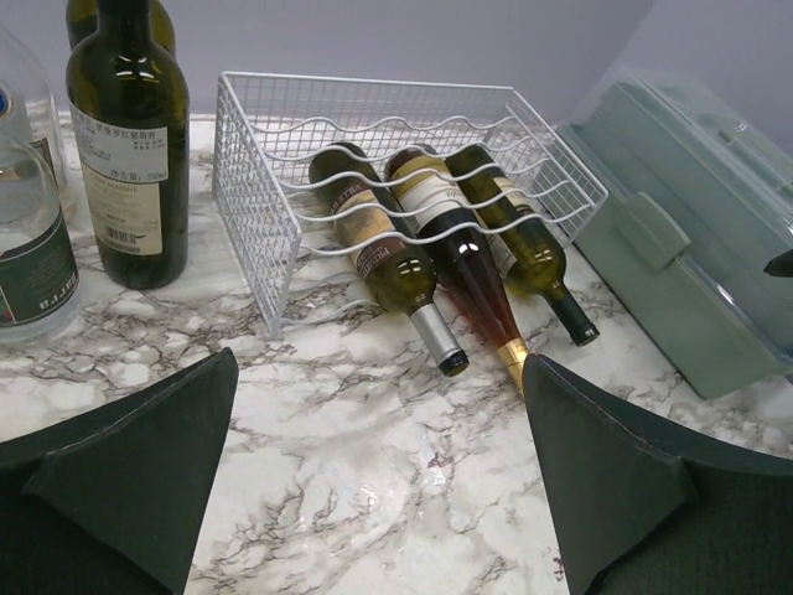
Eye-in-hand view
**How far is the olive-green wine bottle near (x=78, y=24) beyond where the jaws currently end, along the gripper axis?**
29.4 cm

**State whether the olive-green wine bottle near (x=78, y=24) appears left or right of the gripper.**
left

